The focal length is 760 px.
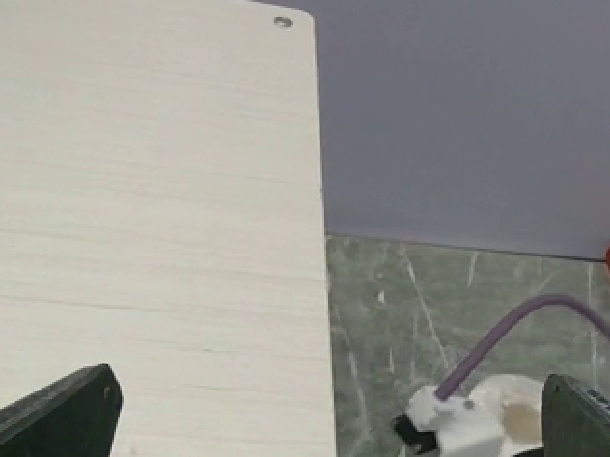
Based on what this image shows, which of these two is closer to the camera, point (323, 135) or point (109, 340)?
point (109, 340)

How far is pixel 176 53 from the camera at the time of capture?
439mm

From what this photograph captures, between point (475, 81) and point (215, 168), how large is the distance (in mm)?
459

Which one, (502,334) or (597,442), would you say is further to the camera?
(502,334)

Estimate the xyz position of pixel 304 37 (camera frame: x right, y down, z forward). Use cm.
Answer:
(0.0, -11.6, 47.6)

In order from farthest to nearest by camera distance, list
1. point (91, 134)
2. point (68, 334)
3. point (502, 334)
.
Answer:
1. point (502, 334)
2. point (91, 134)
3. point (68, 334)

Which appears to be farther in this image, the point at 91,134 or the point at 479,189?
the point at 479,189

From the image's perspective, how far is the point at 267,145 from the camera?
0.39m

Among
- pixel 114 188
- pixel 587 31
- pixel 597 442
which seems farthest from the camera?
pixel 587 31

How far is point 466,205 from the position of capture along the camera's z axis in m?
0.87

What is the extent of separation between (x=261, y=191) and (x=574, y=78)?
0.50 metres

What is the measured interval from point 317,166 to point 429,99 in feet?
1.37

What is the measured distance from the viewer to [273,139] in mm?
396

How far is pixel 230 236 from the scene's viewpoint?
0.34m

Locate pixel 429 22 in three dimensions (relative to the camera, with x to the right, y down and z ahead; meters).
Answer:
(0.117, -0.191, 0.716)

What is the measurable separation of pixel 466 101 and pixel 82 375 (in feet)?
2.25

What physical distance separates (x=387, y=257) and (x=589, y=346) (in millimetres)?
246

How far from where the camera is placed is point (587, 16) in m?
0.71

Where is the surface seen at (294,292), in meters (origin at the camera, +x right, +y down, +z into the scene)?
(-0.004, 0.027, 0.320)

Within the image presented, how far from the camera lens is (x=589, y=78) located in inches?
29.70

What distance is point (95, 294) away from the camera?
11.90 inches

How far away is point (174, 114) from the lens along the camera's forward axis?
1.306 ft

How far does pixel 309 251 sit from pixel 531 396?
0.35 m
